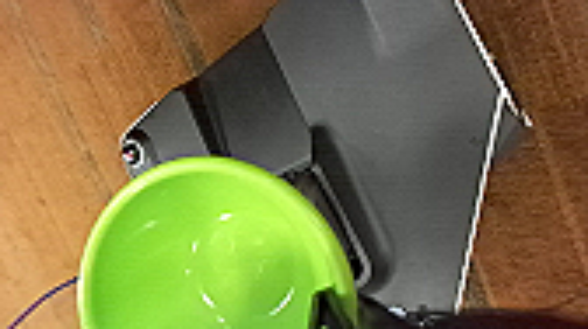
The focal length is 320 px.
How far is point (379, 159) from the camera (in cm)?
40.5
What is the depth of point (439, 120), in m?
0.372
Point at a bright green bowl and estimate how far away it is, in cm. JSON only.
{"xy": [211, 253], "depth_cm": 16.2}
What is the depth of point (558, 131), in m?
0.566
